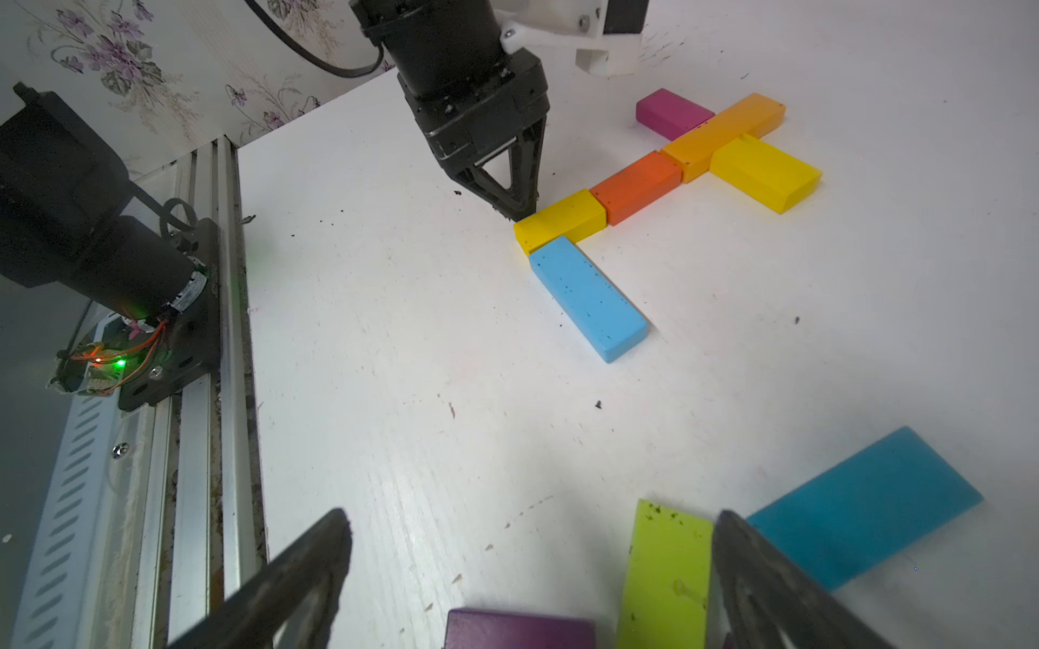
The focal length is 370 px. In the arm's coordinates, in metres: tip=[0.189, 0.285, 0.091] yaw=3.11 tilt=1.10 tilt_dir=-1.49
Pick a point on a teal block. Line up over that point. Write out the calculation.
Teal block: at (865, 505)
Where the gripper would land: (563, 559)
Error right in the image ≈ 0.120 m
Error up in the image ≈ 0.015 m
Image right, in the arm's axes = (cos(yaw), sin(yaw)) = (cos(3.11), sin(3.11)) = (-1.000, 0.032)
Image up, in the arm's axes = (-sin(yaw), cos(yaw)) = (-0.032, -1.000)
Move = error right × image right + error up × image up = 0.120 × (-1.000, 0.032) + 0.015 × (-0.032, -1.000) = (-0.120, -0.011) m
Target = tip + move = (0.189, 0.285) + (-0.120, -0.011) = (0.069, 0.274) m
Length of the move = √((-0.120)² + (-0.011)²) = 0.121 m
Lined up to begin with (within 0.02 m)? 0.121 ≥ 0.02, so no
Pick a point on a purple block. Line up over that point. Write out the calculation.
Purple block: at (520, 629)
Where the gripper would land: (563, 559)
Error right in the image ≈ -0.016 m
Error up in the image ≈ -0.023 m
Image right, in the arm's axes = (cos(yaw), sin(yaw)) = (cos(3.11), sin(3.11)) = (-1.000, 0.032)
Image up, in the arm's axes = (-sin(yaw), cos(yaw)) = (-0.032, -1.000)
Move = error right × image right + error up × image up = -0.016 × (-1.000, 0.032) + (-0.023) × (-0.032, -1.000) = (0.017, 0.022) m
Target = tip + move = (0.189, 0.285) + (0.017, 0.022) = (0.206, 0.307) m
Length of the move = √(0.017² + 0.022²) = 0.028 m
Lined up to begin with (within 0.02 m)? 0.028 ≥ 0.02, so no
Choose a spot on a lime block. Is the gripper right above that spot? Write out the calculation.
Lime block: at (666, 567)
Where the gripper would land: (563, 559)
Error right in the image ≈ 0.042 m
Error up in the image ≈ -0.004 m
Image right, in the arm's axes = (cos(yaw), sin(yaw)) = (cos(3.11), sin(3.11)) = (-1.000, 0.032)
Image up, in the arm's axes = (-sin(yaw), cos(yaw)) = (-0.032, -1.000)
Move = error right × image right + error up × image up = 0.042 × (-1.000, 0.032) + (-0.004) × (-0.032, -1.000) = (-0.042, 0.005) m
Target = tip + move = (0.189, 0.285) + (-0.042, 0.005) = (0.147, 0.290) m
Length of the move = √((-0.042)² + 0.005²) = 0.042 m
Lined up (within 0.02 m)? 0.042 ≥ 0.02, so no
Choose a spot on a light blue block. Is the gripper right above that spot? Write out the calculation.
Light blue block: at (587, 297)
Where the gripper would land: (563, 559)
Error right in the image ≈ 0.023 m
Error up in the image ≈ 0.123 m
Image right, in the arm's axes = (cos(yaw), sin(yaw)) = (cos(3.11), sin(3.11)) = (-1.000, 0.032)
Image up, in the arm's axes = (-sin(yaw), cos(yaw)) = (-0.032, -1.000)
Move = error right × image right + error up × image up = 0.023 × (-1.000, 0.032) + 0.123 × (-0.032, -1.000) = (-0.027, -0.122) m
Target = tip + move = (0.189, 0.285) + (-0.027, -0.122) = (0.162, 0.163) m
Length of the move = √((-0.027)² + (-0.122)²) = 0.125 m
Lined up (within 0.02 m)? 0.125 ≥ 0.02, so no
